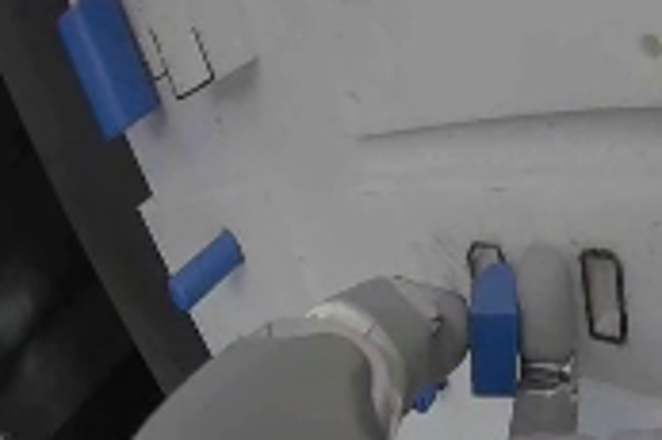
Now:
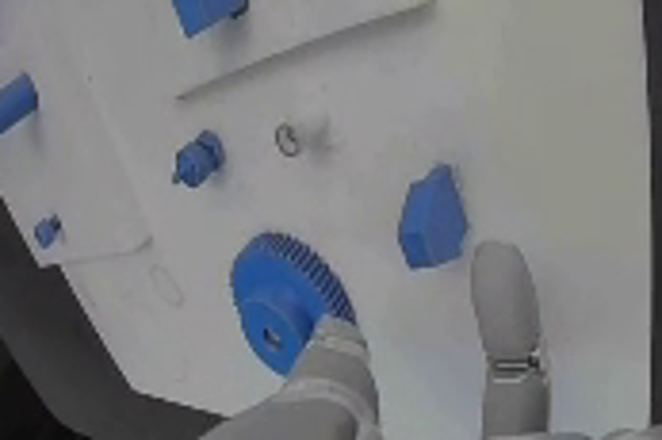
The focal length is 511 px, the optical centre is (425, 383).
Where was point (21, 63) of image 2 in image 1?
[224, 220]
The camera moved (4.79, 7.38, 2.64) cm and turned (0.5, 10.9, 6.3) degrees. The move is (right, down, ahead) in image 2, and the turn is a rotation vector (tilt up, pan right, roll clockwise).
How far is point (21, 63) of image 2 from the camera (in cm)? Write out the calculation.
Same point in image 1: (224, 220)
Lens distortion: too large to triangulate
Depth by eye ~ 18.1 cm
